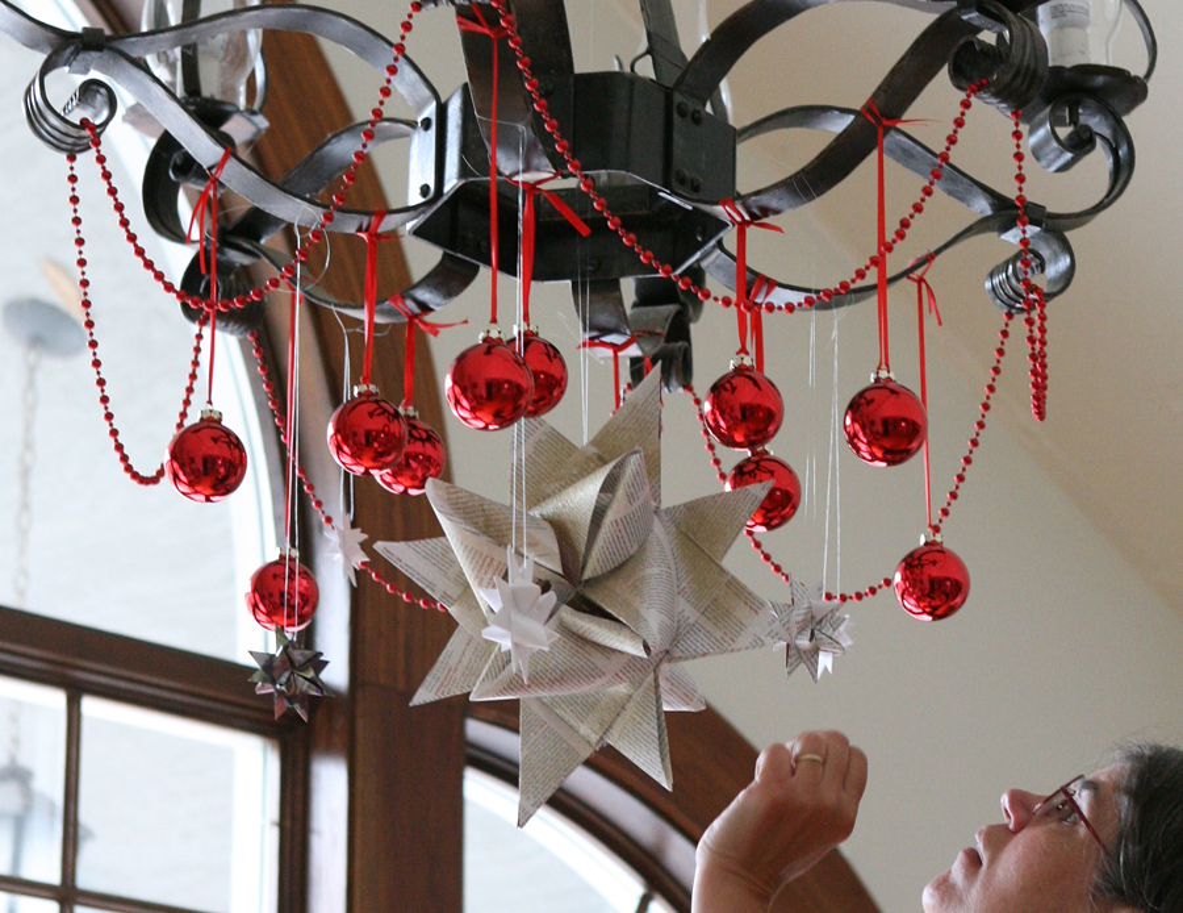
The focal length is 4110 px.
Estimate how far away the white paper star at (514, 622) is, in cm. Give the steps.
Edge pixels: (510, 545), (525, 683)
True size ~ 9.7 cm
Apparent size = sqrt((525 - 510)**2 + (683 - 545)**2) = 139 px
Distance = focal length * true size / apparent size = 4110 * 9.7 / 139 = 286.8 cm
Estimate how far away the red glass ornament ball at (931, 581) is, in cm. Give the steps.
Edge pixels: (931, 541), (931, 621)
True size ~ 6.4 cm
Apparent size = 621 - 541 = 80 px
Distance = focal length * true size / apparent size = 4110 * 6.4 / 80 = 328.8 cm
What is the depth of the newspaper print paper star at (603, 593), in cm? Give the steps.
Edge pixels: (657, 373), (519, 824)
True size ~ 34.2 cm
Apparent size = sqrt((657 - 519)**2 + (824 - 373)**2) = 472 px
Distance = focal length * true size / apparent size = 4110 * 34.2 / 472 = 297.8 cm
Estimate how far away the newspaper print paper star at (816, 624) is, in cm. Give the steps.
Edge pixels: (792, 578), (792, 673)
True size ~ 7.4 cm
Apparent size = 673 - 578 = 95 px
Distance = focal length * true size / apparent size = 4110 * 7.4 / 95 = 320.1 cm
